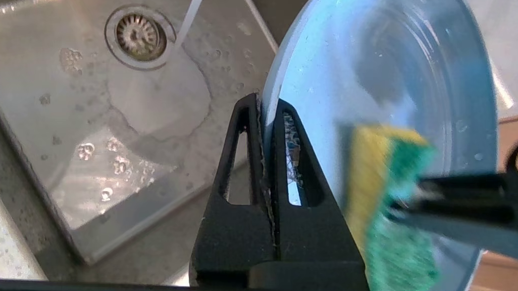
### From the camera's angle, does the drain strainer head right if it's pushed away from the sponge?
A: no
B: yes
A

### Is the drain strainer neither right of the centre nor in the exact middle of the photo?
A: yes
B: no
A

### Should a person facing the camera turn left to look at the sponge?
A: no
B: yes
B

### Does reaching the drain strainer with the camera take a longer move than reaching the sponge?
A: yes
B: no
A

### If the photo is trimmed a little at a time from the bottom, which of the sponge or the drain strainer gets cut off first?
A: the sponge
B: the drain strainer
A

### If this photo were converted to a disparity image with closer points shown lighter, which would be darker, the drain strainer or the sponge?
A: the drain strainer
B: the sponge
A

